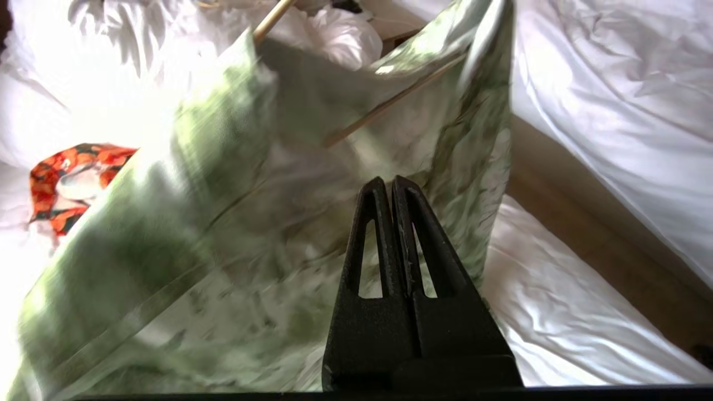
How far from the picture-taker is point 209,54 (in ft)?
2.742

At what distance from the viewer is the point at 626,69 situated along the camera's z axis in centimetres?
104.4

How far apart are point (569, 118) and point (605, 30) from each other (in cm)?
31.0

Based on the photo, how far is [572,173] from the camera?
4.345ft

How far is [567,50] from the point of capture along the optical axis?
1.133m

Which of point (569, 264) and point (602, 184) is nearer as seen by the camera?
point (569, 264)

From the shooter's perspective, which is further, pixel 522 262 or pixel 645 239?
pixel 645 239

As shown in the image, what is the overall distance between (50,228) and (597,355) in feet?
3.814

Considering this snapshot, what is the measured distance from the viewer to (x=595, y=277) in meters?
0.675

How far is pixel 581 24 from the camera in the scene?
1.189 meters

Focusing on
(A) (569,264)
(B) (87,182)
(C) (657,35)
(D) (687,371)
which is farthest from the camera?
(C) (657,35)

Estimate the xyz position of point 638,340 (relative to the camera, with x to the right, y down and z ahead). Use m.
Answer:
(0.468, 0.223, 0.585)

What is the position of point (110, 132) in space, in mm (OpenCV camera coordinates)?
(-605, -181, 880)

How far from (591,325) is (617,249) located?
922 millimetres

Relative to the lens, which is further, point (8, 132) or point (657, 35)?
point (657, 35)

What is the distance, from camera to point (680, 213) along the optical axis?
3.187 feet

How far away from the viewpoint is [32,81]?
886mm

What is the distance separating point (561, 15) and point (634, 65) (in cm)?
31.6

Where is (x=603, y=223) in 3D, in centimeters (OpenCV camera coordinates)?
(92.9, 6.4, 133.0)

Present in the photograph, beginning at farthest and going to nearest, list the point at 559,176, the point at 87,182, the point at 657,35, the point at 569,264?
the point at 559,176 → the point at 657,35 → the point at 87,182 → the point at 569,264

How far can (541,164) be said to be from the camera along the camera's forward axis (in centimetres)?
148.1

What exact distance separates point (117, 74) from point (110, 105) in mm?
88

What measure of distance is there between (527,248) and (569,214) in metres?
0.927
